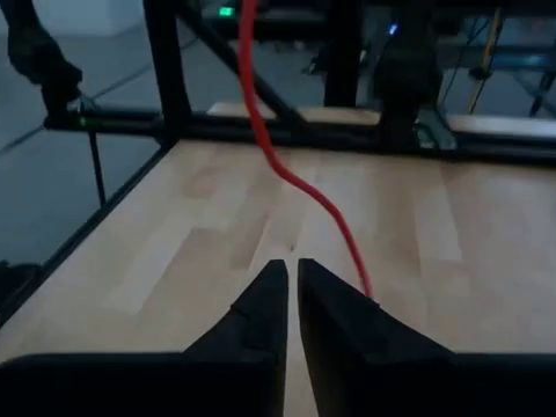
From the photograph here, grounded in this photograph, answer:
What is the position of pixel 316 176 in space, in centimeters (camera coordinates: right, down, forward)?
(5.4, -4.5, 54.4)

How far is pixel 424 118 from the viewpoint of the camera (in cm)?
59.0

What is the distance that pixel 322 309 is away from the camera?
8.0 centimetres

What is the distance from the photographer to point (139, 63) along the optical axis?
3822 mm

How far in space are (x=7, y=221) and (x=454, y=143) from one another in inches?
74.94

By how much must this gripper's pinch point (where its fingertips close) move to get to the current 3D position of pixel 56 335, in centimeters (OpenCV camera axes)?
(-20.2, 9.4, 21.2)

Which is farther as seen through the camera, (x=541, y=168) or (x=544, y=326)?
(x=541, y=168)

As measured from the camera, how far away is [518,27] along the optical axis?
2.930 meters

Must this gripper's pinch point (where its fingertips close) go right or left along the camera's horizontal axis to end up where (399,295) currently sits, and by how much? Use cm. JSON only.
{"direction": "right", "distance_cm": 11.0}

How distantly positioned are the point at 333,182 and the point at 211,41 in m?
0.276

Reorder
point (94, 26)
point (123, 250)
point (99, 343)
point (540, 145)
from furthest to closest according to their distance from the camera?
point (94, 26) → point (540, 145) → point (123, 250) → point (99, 343)

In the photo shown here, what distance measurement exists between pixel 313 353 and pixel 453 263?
0.356 m

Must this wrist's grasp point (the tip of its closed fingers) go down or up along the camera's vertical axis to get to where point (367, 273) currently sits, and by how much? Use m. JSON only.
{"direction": "down", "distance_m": 0.047}

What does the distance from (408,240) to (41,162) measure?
234.2cm

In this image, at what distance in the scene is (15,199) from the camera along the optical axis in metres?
1.832

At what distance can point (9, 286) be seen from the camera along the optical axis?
346mm

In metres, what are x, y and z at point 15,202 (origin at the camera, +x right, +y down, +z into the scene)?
(-1.324, -0.032, 1.813)

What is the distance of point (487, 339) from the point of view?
32.4cm

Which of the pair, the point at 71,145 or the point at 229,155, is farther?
the point at 71,145

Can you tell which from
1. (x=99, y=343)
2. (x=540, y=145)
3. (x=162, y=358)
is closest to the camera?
(x=162, y=358)

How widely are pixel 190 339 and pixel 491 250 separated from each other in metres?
0.327

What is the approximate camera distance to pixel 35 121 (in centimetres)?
266.6

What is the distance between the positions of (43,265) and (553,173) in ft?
2.184

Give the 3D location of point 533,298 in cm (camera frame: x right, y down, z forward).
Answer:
(23.7, 8.4, 36.1)

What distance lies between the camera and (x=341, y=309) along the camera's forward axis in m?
0.074

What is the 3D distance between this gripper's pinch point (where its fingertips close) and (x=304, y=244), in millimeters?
315

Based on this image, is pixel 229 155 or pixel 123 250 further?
pixel 229 155
